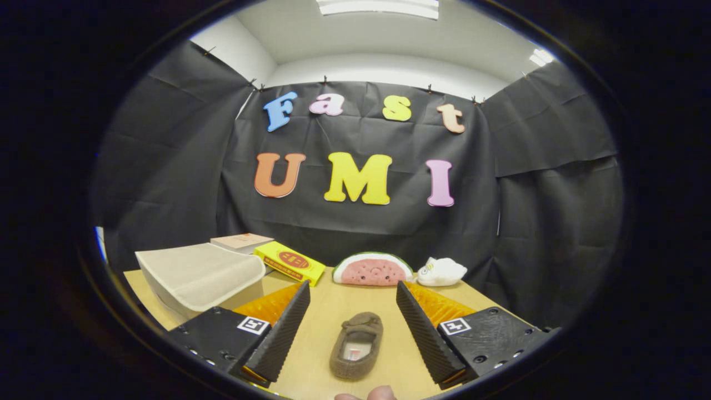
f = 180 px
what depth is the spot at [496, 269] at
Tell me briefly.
Looking through the camera, the spot at [496, 269] is about 77.1 cm away.

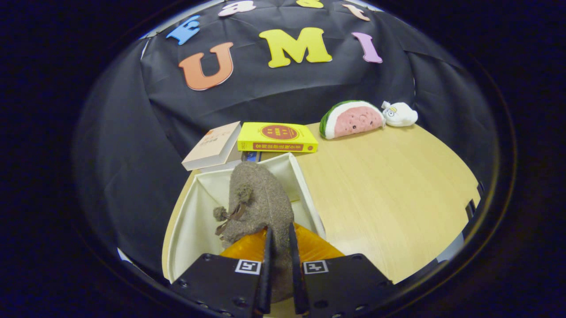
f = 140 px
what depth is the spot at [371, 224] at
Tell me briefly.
Looking through the camera, the spot at [371, 224] is about 23.1 cm away.

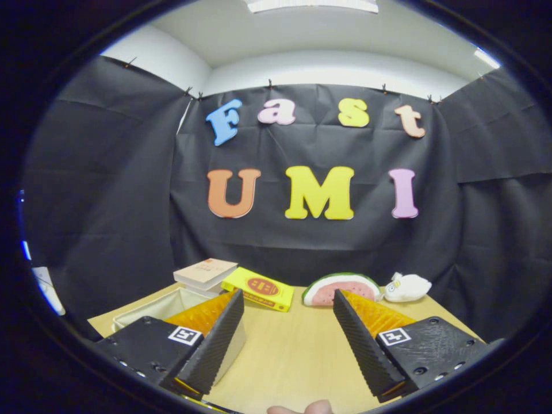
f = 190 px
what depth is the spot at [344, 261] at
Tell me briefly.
Looking through the camera, the spot at [344, 261] is about 88.7 cm away.

